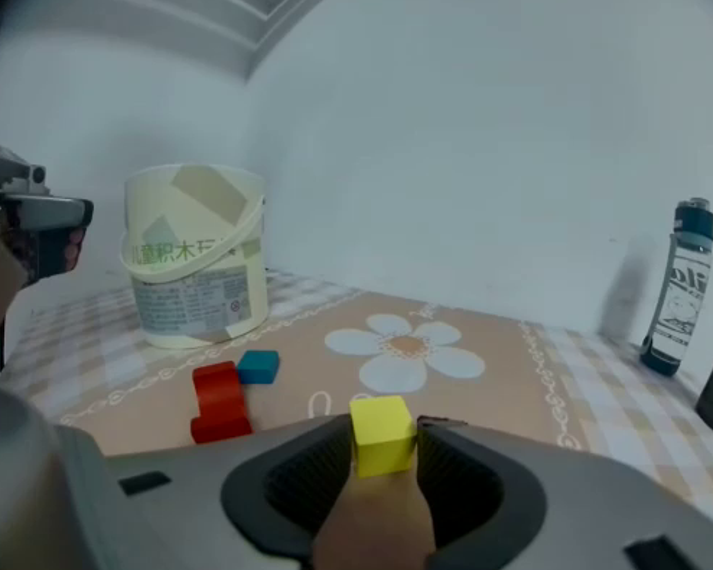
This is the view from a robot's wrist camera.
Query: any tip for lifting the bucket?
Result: Lift it by its handle.
Query: From where this photo was taken, how far away is the red block located at column 217, row 403, in cm? Tell me briefly.
Result: Close to 11.6 cm.
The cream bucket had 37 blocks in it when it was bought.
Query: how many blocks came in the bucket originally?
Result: The bucket originally came with 37 blocks.
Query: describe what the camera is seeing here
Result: A gripper holds a small yellow block above a flowered tablecloth, with red and blue blocks, a cream bucket and a bottle-like cylinder nearby.
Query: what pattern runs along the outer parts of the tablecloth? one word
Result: Checkered
